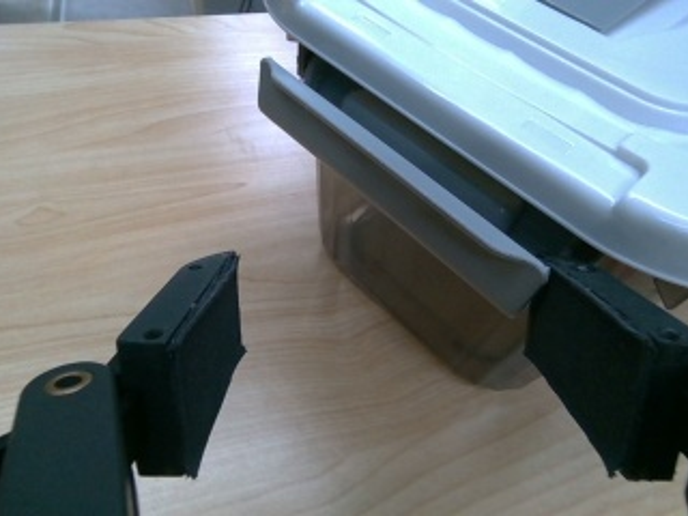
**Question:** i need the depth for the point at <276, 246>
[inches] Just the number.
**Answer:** 9.3

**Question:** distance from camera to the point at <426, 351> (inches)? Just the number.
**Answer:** 8.3

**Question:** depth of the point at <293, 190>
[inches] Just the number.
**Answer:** 10.3

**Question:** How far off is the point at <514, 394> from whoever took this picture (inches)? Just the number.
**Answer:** 8.0

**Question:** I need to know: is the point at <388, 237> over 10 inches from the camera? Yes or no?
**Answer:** no

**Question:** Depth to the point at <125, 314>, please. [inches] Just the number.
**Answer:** 8.1

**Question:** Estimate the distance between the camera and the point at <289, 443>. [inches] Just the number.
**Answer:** 7.1

